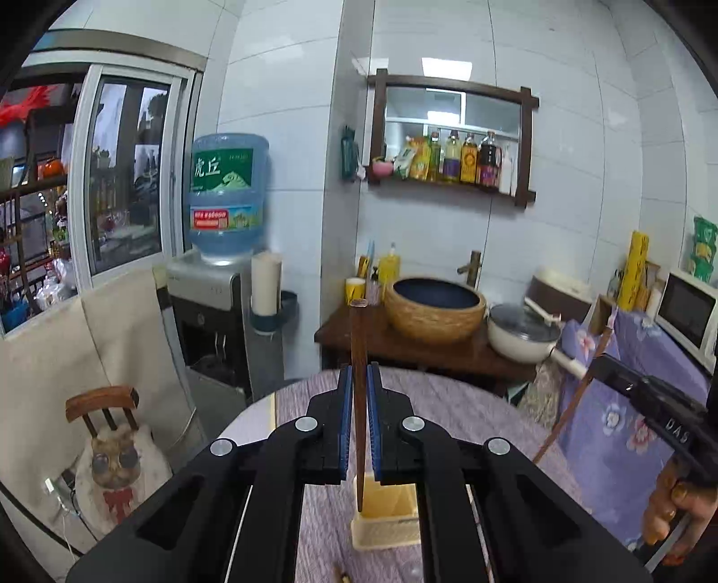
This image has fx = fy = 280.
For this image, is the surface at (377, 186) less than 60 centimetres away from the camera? no
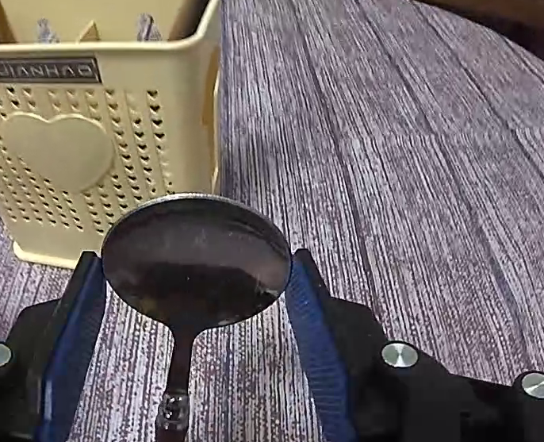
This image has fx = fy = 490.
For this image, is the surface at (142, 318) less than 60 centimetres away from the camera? yes
